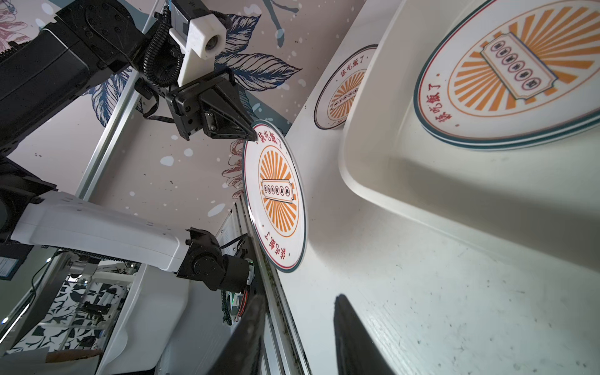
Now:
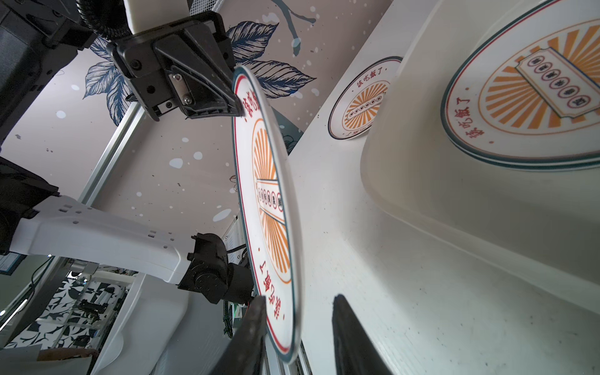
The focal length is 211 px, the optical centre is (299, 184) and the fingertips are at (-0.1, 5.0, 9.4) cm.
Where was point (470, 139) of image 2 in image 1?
[439, 124]
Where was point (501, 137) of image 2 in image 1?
[466, 120]
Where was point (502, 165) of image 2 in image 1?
[465, 146]
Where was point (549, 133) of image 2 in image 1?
[506, 114]
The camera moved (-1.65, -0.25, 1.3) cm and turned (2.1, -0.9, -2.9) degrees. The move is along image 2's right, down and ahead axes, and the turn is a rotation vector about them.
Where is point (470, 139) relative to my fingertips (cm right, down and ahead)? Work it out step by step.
In image 1: (439, 124)
Lens distortion: small
Corrected for the turn = (439, 124) rotated by (-2.1, 0.9, 2.9) degrees = (445, 139)
Shift in x = 445 − 470 = -25 px
Pixels from centre = 445 − 299 = 146 px
Depth = (focal length × move right − pixels from centre × move ahead) / shift = (211 × (-1.65) − 146 × 1.3) / (-25) = (-348.15 − 189.8) / (-25) = -537.95 / (-25) = 21.5 cm
Right of the camera ≈ 17.5 cm
Down from the camera ≈ -4.3 cm
From the fingertips = (right, down, depth) − fingertips = (17.5, -4.3, 21.5) − (-0.1, 5.0, 9.4) = (17.6, -9.3, 12.1) cm
If I closed now, would that point be between the fingertips? no
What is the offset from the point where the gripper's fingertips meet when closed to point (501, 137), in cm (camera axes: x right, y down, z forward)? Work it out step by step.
In image 1: (466, 120)
Lens distortion: small
Corrected for the turn = (466, 120) rotated by (-2.1, 0.9, 2.9) degrees = (473, 136)
Shift in x = 473 − 501 = -28 px
Pixels from centre = 473 − 299 = 174 px
Depth = (focal length × move right − pixels from centre × move ahead) / shift = (211 × (-1.65) − 174 × 1.3) / (-28) = (-348.15 − 226.2) / (-28) = -574.35 / (-28) = 20.5 cm
Right of the camera ≈ 19.7 cm
Down from the camera ≈ -4.3 cm
From the fingertips = (right, down, depth) − fingertips = (19.7, -4.3, 20.5) − (-0.1, 5.0, 9.4) = (19.8, -9.3, 11.1) cm
If I closed now, would that point be between the fingertips? no
